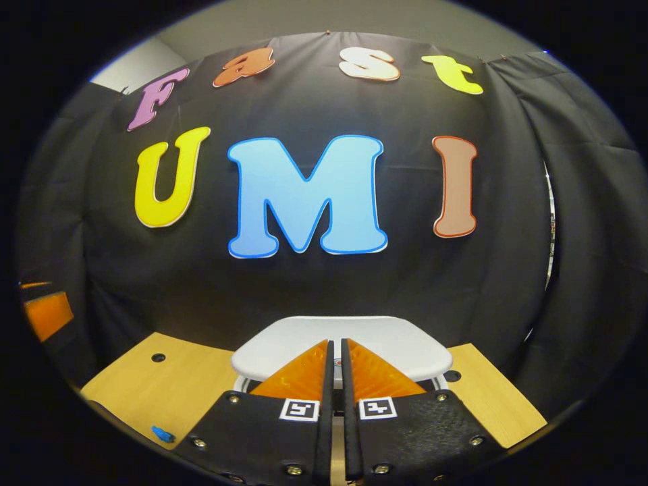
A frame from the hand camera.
From the camera's point of view, is the spot at x=347, y=206 more than 28 centimeters away? Write 1 for yes and 0 for no.
1
In this picture, how far from the camera is the spot at x=246, y=279? Reply in plain English.
Estimated at 48.3 centimeters.
Find the distance between the spot at x=281, y=383 and the camera. Reply in plain English.
8.2 centimeters from the camera.
depth from camera for the spot at x=311, y=112
Reply in plain English.
Approximately 44.3 centimeters.
Please report the distance between the lens and the spot at x=499, y=325. Reply in plain English.
Roughly 47.8 centimeters from the viewpoint.
How far into the scene is the spot at x=170, y=208, counting from the camera? Reply in plain English.
Roughly 45.4 centimeters.
